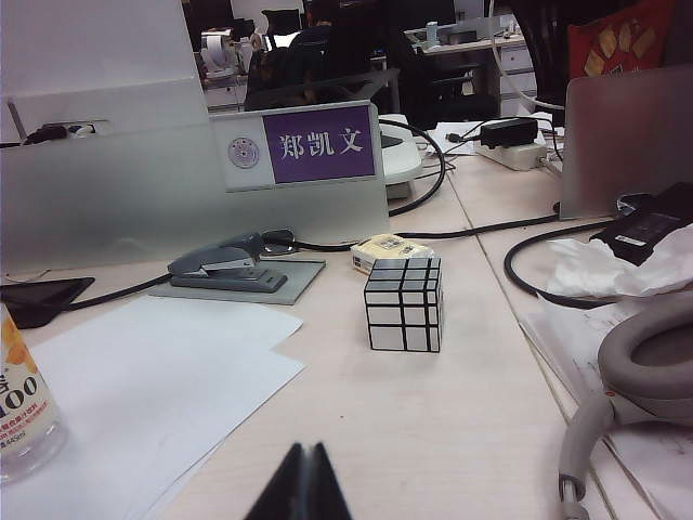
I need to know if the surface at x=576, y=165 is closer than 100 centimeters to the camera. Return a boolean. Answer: true
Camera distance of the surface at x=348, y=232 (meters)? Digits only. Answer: 0.618
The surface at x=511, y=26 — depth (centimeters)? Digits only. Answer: 343.9
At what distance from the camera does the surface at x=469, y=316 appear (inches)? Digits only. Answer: 17.2
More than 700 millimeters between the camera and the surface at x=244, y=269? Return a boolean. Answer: false
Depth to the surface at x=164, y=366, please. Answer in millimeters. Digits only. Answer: 425
